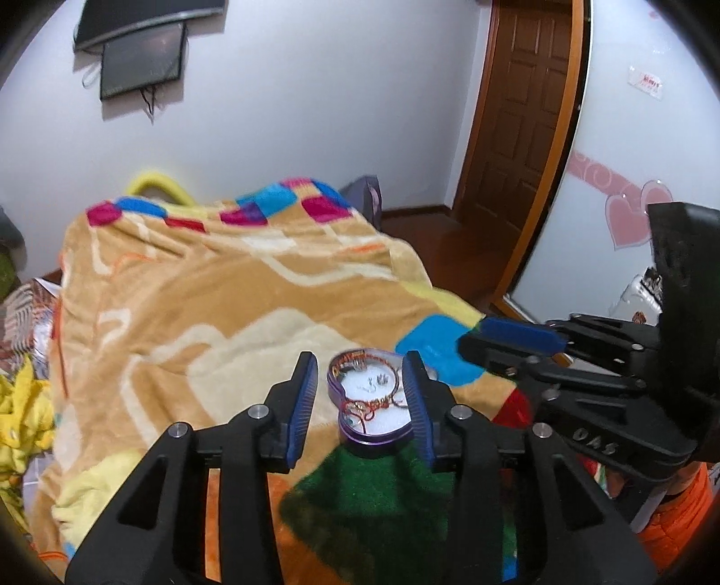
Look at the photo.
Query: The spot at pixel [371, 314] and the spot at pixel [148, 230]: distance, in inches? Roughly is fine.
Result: Best guess: 19 inches.
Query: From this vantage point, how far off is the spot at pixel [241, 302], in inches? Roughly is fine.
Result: Approximately 12 inches.
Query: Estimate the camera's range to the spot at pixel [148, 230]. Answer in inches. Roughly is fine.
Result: The camera is 17 inches from the spot at pixel [148, 230].
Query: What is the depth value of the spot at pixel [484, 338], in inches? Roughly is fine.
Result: 6 inches from the camera.
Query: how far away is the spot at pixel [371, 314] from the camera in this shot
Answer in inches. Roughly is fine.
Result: The spot at pixel [371, 314] sits about 13 inches away.
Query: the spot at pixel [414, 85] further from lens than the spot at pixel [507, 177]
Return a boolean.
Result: False
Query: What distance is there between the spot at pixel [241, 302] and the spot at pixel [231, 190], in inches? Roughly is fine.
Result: Looks like 47 inches.
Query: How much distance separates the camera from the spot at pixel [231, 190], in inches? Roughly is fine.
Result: Depth: 49 inches.
